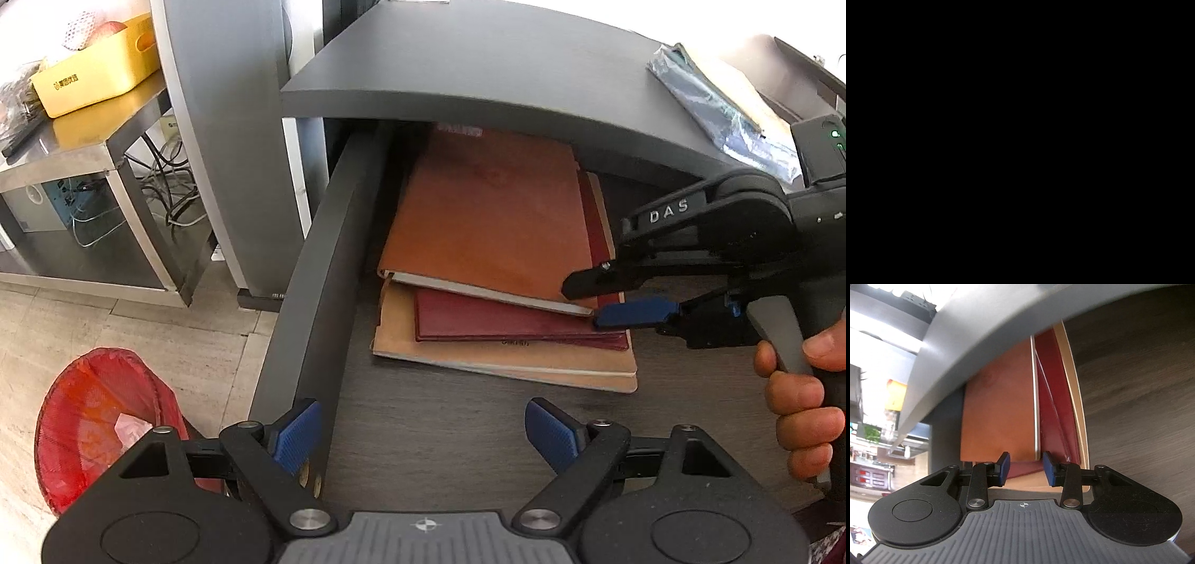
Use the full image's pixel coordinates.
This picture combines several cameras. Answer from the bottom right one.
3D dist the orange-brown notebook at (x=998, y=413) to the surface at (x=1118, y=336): 7.3 inches
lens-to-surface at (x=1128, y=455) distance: 5.5 inches
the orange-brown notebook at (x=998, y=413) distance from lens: 7.1 inches
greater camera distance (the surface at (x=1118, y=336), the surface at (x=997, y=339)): the surface at (x=1118, y=336)
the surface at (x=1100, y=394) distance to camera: 6.7 inches
